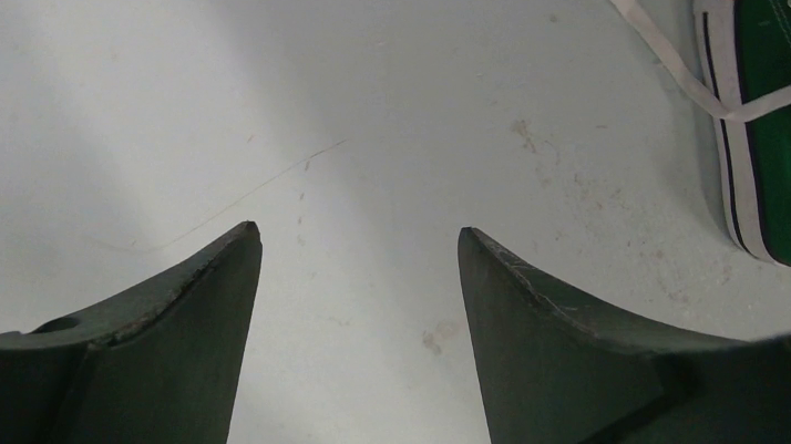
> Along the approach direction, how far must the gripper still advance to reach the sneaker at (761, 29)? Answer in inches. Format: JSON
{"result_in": 6.5}
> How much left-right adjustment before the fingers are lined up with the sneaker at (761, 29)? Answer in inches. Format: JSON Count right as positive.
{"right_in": 9.5}
